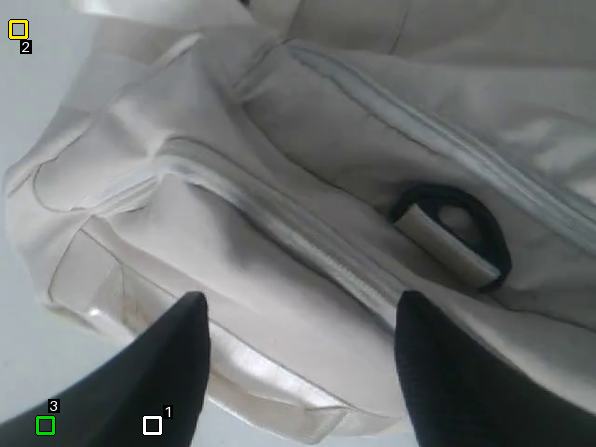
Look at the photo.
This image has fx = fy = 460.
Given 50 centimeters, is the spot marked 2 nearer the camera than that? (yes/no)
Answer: yes
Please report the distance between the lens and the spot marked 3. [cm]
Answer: 6
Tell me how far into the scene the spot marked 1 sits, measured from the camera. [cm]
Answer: 8
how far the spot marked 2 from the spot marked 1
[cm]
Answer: 31
